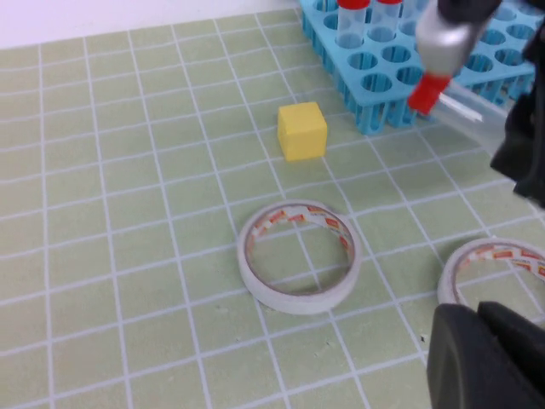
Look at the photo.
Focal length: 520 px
[request] For this photo, is the spot at column 372, row 267 or the spot at column 187, row 142 closer to the camera?
[reply] The spot at column 372, row 267
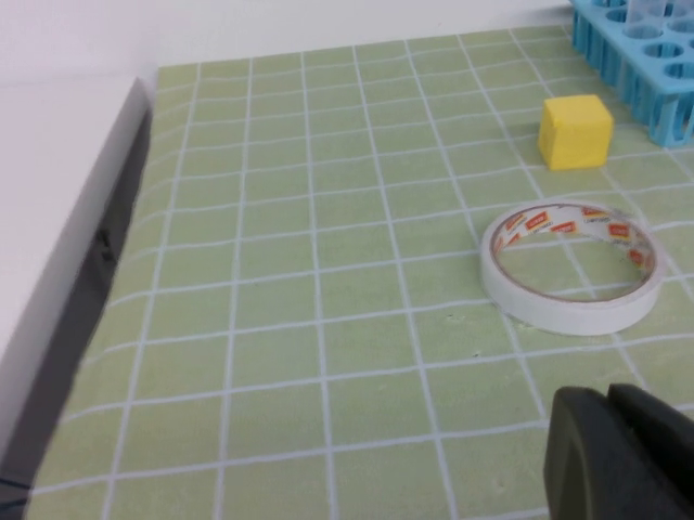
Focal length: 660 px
[request] For this photo, is the spot at column 20, row 263 or the spot at column 150, row 431 closer to the camera?
[reply] The spot at column 150, row 431
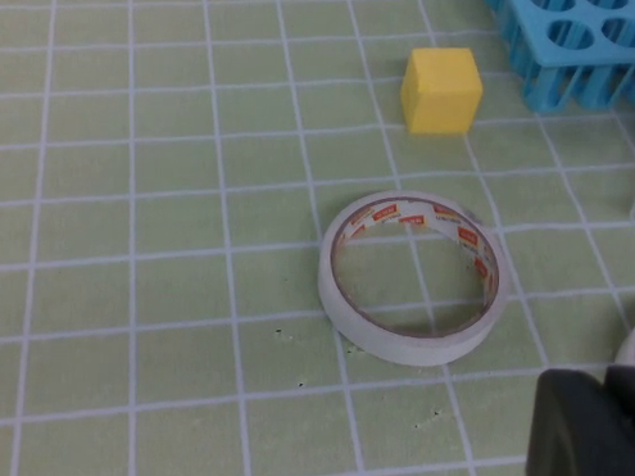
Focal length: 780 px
[request] For this photo, is the spot at column 41, row 444 or the spot at column 154, row 32 closer to the camera?
[reply] The spot at column 41, row 444
